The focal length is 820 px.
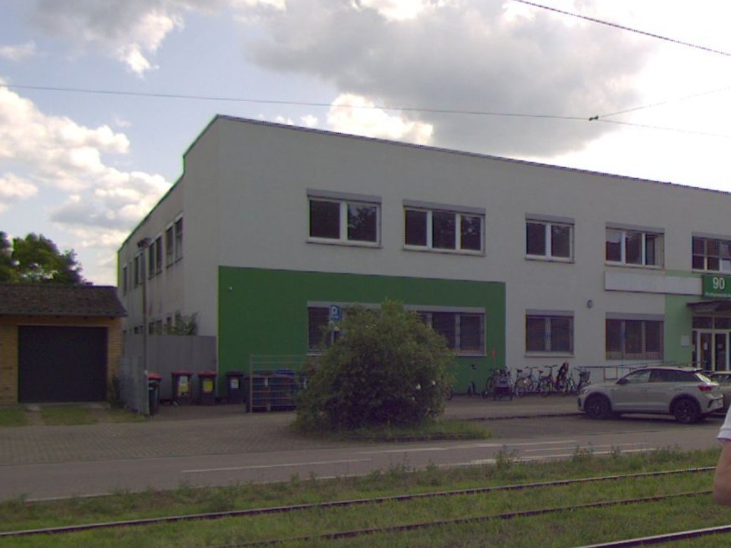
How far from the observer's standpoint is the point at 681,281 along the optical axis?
119 ft

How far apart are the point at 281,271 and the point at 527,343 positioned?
10.3 metres

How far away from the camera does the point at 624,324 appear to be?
3501cm

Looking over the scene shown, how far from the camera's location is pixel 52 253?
46675mm

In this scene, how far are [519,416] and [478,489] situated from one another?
44.6 ft

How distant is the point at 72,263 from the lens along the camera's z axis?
46.1 metres

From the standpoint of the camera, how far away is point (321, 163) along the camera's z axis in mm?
30498

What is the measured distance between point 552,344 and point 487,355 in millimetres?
3242

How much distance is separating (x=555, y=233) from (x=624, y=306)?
170 inches

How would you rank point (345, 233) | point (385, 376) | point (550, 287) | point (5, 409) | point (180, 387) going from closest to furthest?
point (385, 376) < point (5, 409) < point (180, 387) < point (550, 287) < point (345, 233)

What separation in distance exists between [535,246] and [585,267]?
11.8ft

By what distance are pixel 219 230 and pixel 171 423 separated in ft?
32.4

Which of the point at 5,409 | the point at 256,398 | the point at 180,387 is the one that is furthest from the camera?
the point at 180,387

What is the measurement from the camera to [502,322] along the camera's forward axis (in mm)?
32694

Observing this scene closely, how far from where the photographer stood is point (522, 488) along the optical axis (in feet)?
29.4

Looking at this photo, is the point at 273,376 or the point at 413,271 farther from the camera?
the point at 413,271

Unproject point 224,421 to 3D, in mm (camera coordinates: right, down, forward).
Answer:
(-3321, 3446, 20742)

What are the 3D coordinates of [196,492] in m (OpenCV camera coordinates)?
(-1.71, 2.19, 8.89)

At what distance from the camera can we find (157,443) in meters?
16.1

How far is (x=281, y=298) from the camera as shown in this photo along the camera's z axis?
29.5 m

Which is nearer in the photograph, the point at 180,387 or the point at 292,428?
the point at 292,428

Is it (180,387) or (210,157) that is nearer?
(180,387)

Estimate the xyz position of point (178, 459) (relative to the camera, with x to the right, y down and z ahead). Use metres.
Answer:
(-2.88, 2.81, 13.57)
